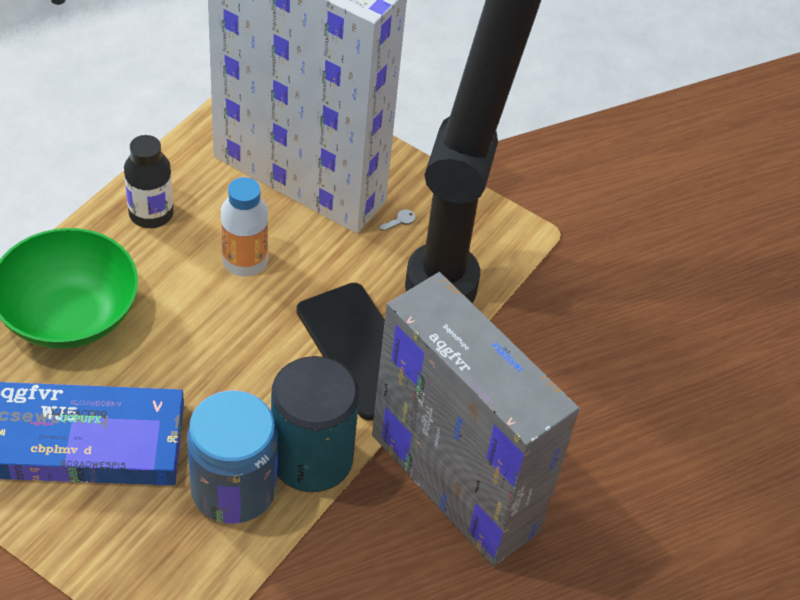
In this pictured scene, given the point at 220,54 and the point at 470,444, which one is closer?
the point at 470,444

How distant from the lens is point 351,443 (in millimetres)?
1237

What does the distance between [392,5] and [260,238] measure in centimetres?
26.5

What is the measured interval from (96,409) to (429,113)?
1.502 metres

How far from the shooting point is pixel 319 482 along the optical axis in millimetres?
1250

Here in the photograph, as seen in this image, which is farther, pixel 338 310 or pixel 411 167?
pixel 411 167

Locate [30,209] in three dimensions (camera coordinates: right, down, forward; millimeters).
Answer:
(-630, -154, 2451)

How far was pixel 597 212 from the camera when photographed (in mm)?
1502

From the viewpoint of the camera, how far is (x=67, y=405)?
4.173 feet

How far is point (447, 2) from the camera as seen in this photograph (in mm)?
2867

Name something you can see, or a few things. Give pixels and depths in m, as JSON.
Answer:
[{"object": "box", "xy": [470, 417], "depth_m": 1.133}, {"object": "bottle", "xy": [148, 183], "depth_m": 1.388}]

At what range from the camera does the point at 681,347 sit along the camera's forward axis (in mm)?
1401

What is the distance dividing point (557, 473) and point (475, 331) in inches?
5.54

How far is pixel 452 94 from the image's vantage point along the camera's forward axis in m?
2.705

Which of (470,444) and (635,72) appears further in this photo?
(635,72)

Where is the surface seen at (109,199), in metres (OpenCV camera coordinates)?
(-0.295, -0.102, 1.458)

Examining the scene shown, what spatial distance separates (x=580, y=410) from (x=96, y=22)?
171.6cm

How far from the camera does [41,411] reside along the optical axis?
126.6 centimetres
